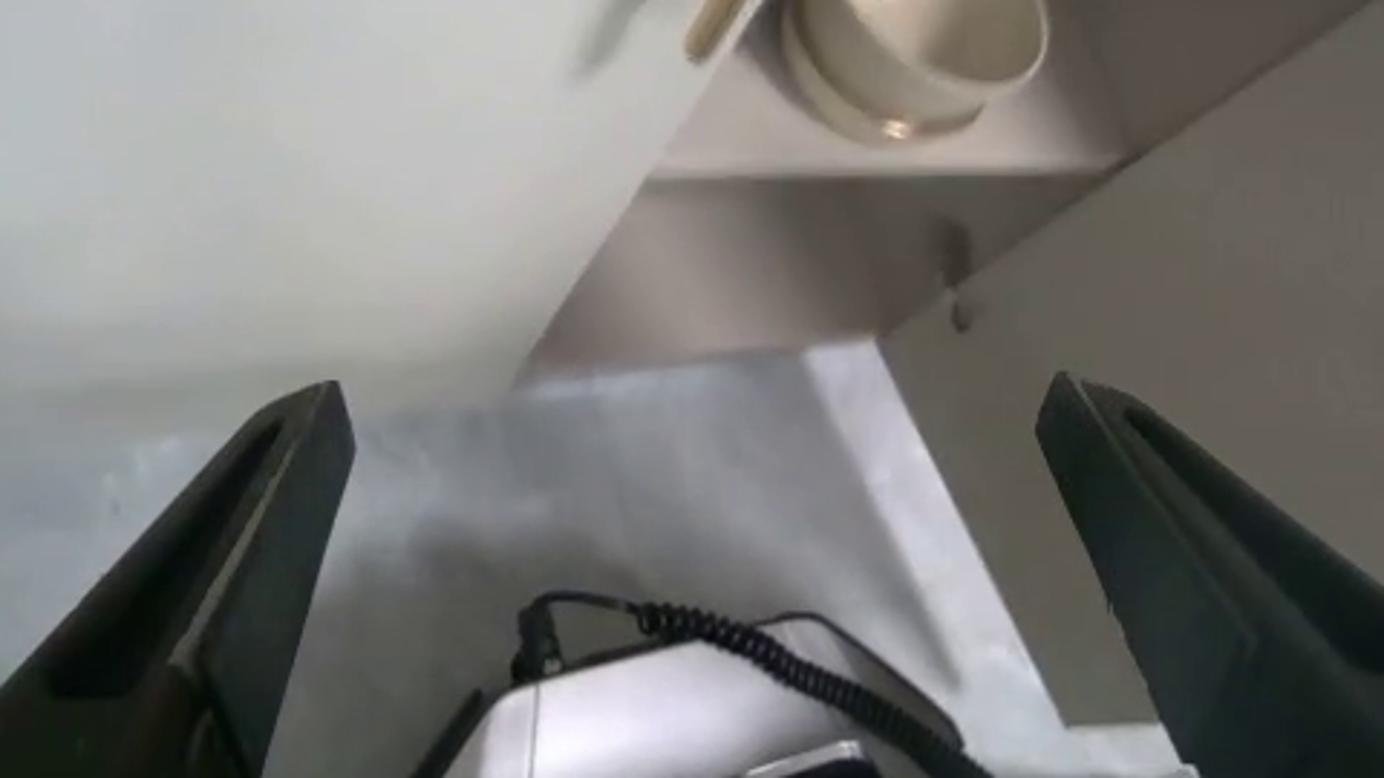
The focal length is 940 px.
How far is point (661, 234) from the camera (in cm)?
80.8
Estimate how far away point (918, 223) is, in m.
0.82
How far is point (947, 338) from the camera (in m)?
0.81
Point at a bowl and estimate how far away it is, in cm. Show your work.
Pixel: (918, 18)
Edges: (788, 30), (1048, 30)
Size in pixels = 1048 - 788 = 260 px
True size ≈ 14.7 cm
Depth = focal length × true size / size in pixels = 940 × 14.7 / 260 = 53.1 cm
